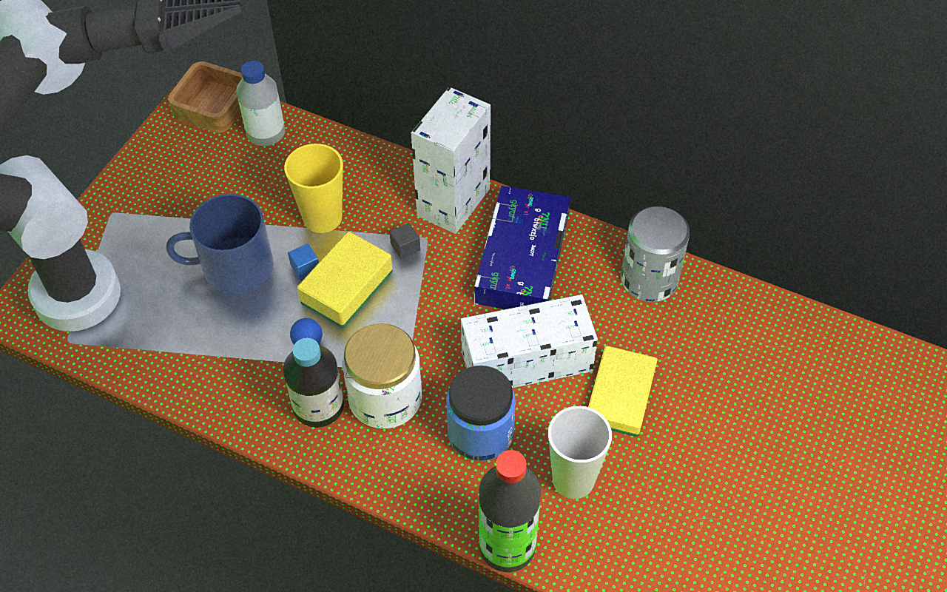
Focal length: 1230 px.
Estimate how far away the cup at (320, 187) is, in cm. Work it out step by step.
True size ≈ 11.5 cm
Edges: (306, 145), (334, 228)
Apparent size = sqrt((334 - 306)^2 + (228 - 145)^2) = 88 px
Distance from the camera = focal length * true size / apparent size = 1230 * 11.5 / 88 = 160.7 cm
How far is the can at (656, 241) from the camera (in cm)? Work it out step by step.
True size ≈ 12.3 cm
Edges: (645, 300), (663, 207)
Apparent size = sqrt((663 - 645)^2 + (300 - 207)^2) = 95 px
Distance from the camera = focal length * true size / apparent size = 1230 * 12.3 / 95 = 159.3 cm
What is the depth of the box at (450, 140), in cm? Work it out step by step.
True size ≈ 19.1 cm
Edges: (450, 87), (450, 231)
Apparent size = 231 - 87 = 144 px
Distance from the camera = focal length * true size / apparent size = 1230 * 19.1 / 144 = 163.1 cm
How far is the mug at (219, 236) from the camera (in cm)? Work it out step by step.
True size ≈ 12.2 cm
Edges: (194, 213), (266, 279)
Apparent size = sqrt((266 - 194)^2 + (279 - 213)^2) = 98 px
Distance from the camera = focal length * true size / apparent size = 1230 * 12.2 / 98 = 153.1 cm
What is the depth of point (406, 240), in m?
1.586
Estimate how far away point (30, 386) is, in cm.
244.8
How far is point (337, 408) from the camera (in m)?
1.457
